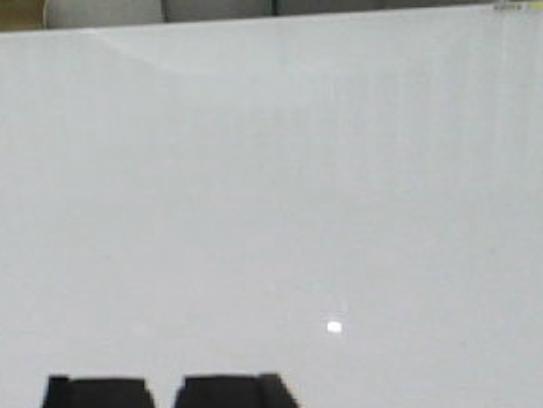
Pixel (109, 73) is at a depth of 77.4 cm.
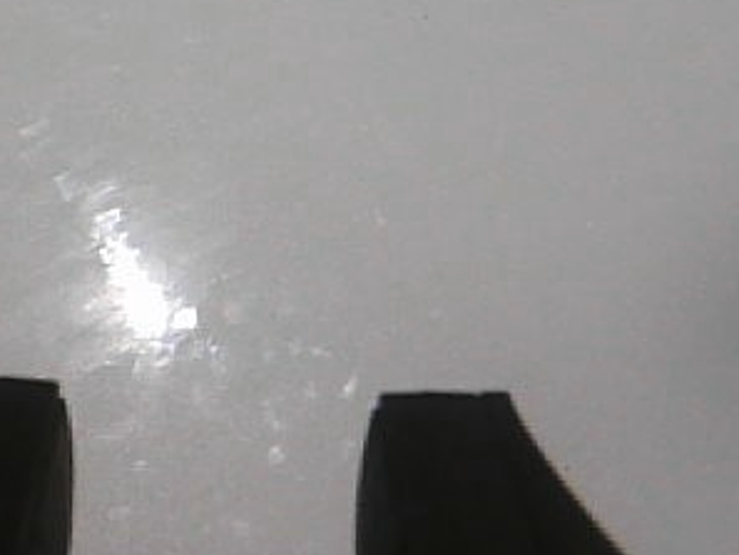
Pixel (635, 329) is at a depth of 36.7 cm.
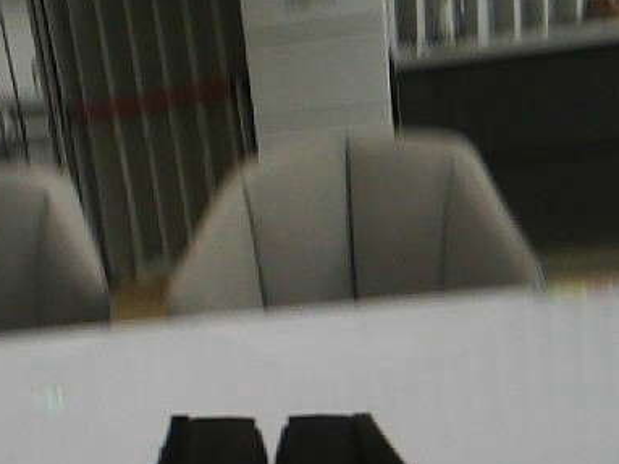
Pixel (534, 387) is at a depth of 67.5 cm.
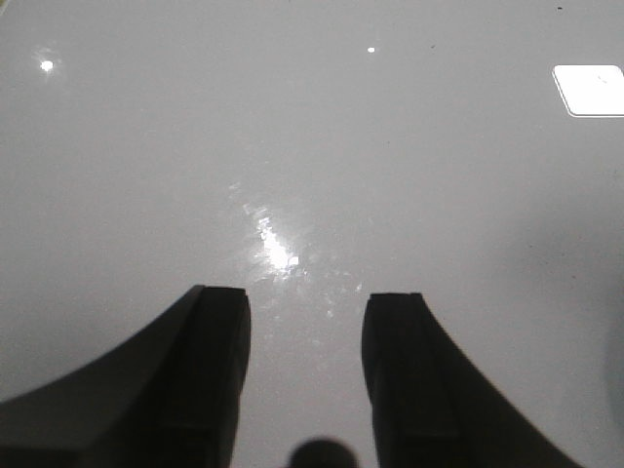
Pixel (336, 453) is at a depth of 28.1 cm.
